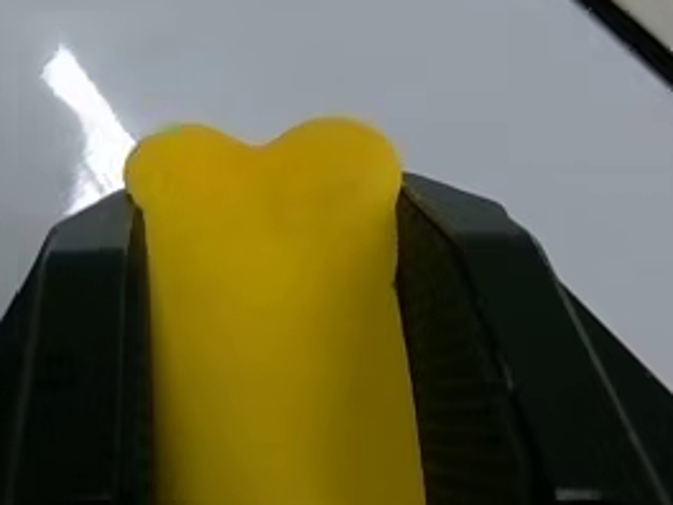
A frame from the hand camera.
How distant is the spot at pixel x=365, y=473 from the spot at pixel x=77, y=24?
Options: 119 millimetres | 83 millimetres
Answer:
83 millimetres
From the camera's point of view, is the spot at pixel x=159, y=8 more than 320 millimetres away?
Options: Yes | No
Answer:
No
Less than 300 millimetres between the lens and the spot at pixel x=77, y=24?
Options: Yes | No
Answer:
Yes
Range to the spot at pixel x=615, y=496?
Options: 36 millimetres | 67 millimetres
Answer:
67 millimetres
Need depth of the spot at pixel x=396, y=391 from the camera.
Options: 92 millimetres | 42 millimetres | 19 millimetres
Answer:
92 millimetres
Camera-to-spot at pixel x=365, y=473 range?
Options: 88 millimetres | 180 millimetres
Answer:
88 millimetres
